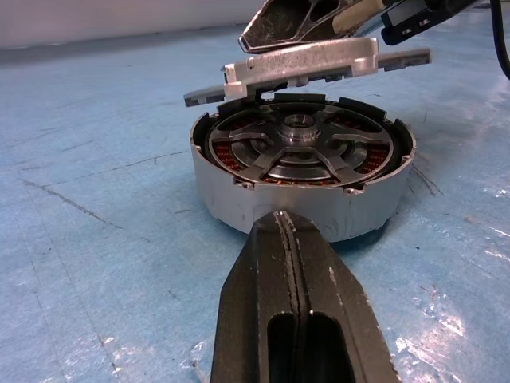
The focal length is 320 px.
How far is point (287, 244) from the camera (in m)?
0.080
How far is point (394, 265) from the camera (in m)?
0.118
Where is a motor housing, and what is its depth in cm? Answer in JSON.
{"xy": [263, 204], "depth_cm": 10.7}
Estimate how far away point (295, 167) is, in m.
0.119
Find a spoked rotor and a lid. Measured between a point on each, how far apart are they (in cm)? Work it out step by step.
Spoked rotor: pixel (307, 148), depth ≈ 12.6 cm
Lid: pixel (302, 62), depth ≈ 9.7 cm
Difference in the image plane ≈ 2.3 cm
Depth difference = 12.6 − 9.7 = 2.9 cm
Total distance = √(difference in the image plane² + depth difference²) = √(2.3² + 2.9²) = 3.7 cm
